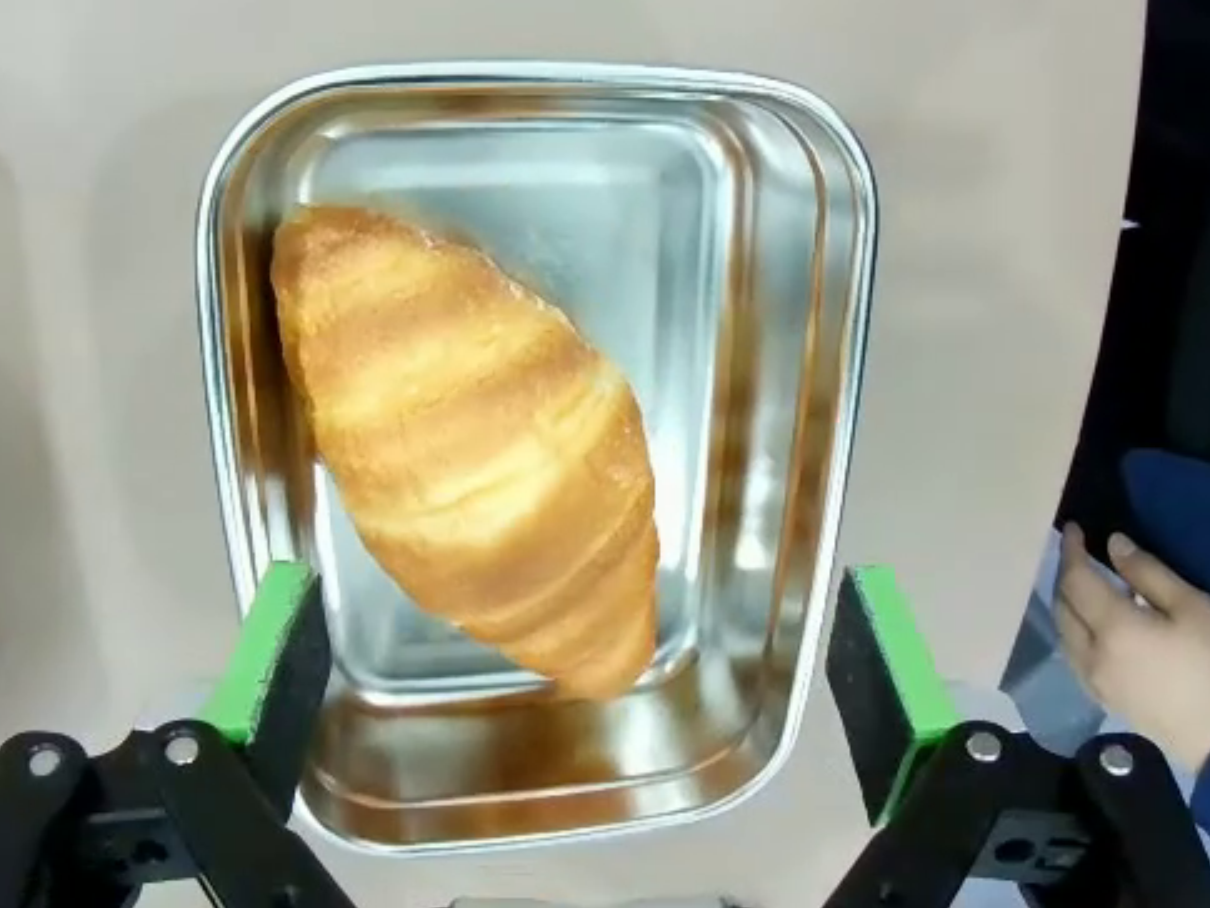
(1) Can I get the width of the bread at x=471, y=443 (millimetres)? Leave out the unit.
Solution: 65
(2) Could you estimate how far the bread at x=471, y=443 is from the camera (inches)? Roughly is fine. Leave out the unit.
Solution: 7
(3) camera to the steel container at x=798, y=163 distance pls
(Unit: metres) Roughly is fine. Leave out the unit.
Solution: 0.18
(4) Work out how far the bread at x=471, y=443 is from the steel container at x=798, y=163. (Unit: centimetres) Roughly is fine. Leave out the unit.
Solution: 9
